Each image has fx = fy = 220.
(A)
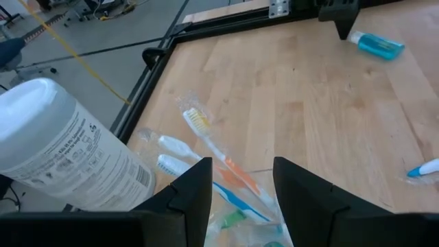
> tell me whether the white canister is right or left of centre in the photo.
left
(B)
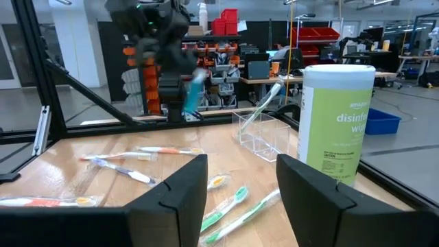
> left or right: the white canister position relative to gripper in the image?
right
